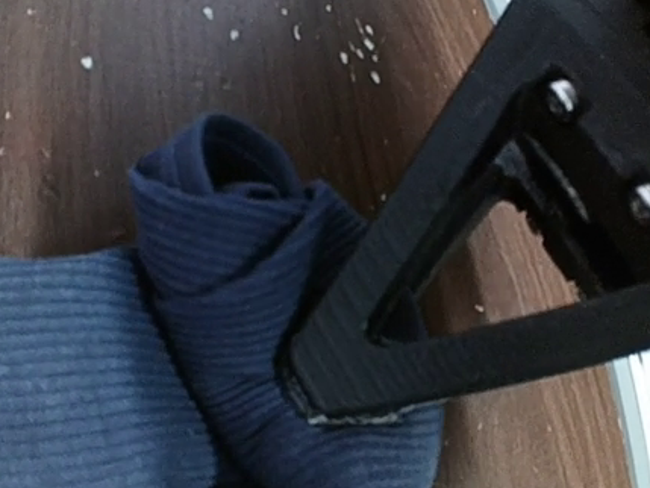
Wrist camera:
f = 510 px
* **camera range to the point at (261, 443):** 3.2 inches
* **viewer distance to the point at (202, 238):** 3.1 inches
* **camera-nearest of the point at (202, 61) and the point at (108, 185):** The point at (108, 185)
* **Distance (the point at (261, 443), the point at (202, 61)):** 3.8 inches
